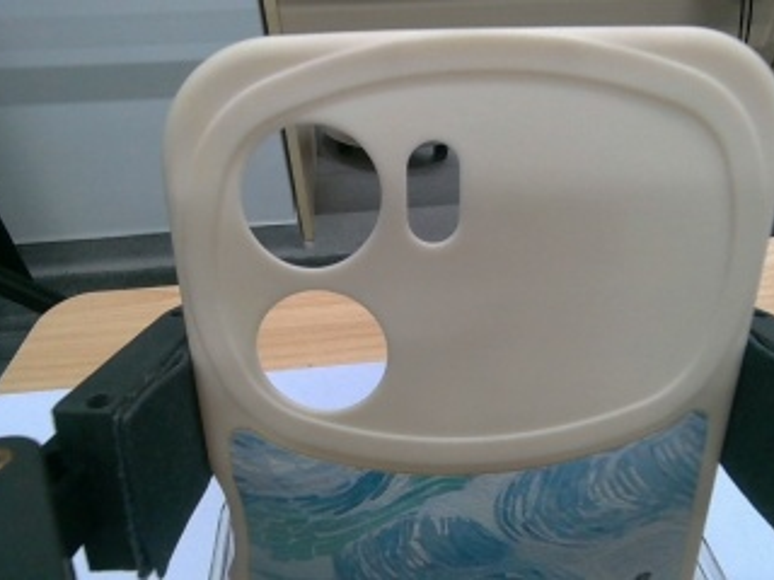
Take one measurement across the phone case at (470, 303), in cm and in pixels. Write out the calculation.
Real span: about 8.2 cm
Endpoints: (185, 303), (753, 303)
Span in the image = 753 - 185 = 568 px
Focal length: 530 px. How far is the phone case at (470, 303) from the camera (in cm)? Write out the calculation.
Depth = focal length * real span / span in the image = 530 * 8.2 / 568 = 7.7 cm
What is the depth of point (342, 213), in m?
1.558
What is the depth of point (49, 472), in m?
0.063
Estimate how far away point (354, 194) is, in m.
1.639
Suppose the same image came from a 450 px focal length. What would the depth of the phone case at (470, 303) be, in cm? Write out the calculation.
Depth = focal length * real span / span in the image = 450 * 8.2 / 568 = 6.5 cm
